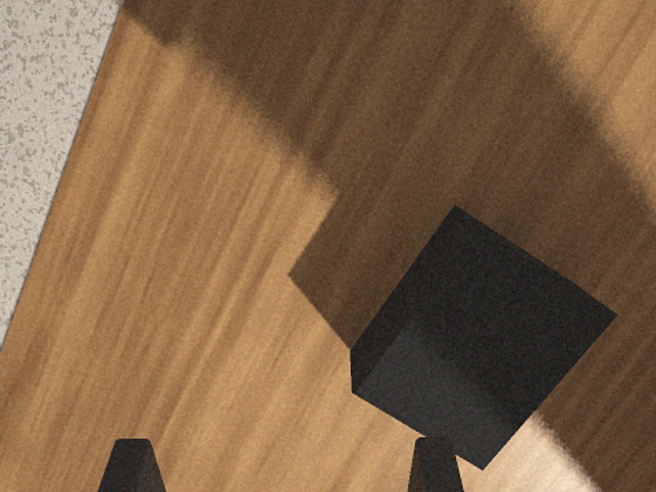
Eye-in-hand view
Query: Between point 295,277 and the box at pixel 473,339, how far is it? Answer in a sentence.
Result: Between the box at pixel 473,339 and point 295,277, the distance is 7.4 centimetres.
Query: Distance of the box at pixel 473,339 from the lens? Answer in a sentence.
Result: The distance between the lens and the box at pixel 473,339 is 18.3 centimetres.
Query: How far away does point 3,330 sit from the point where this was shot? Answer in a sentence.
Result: The distance between the lens and point 3,330 is 22.6 centimetres.
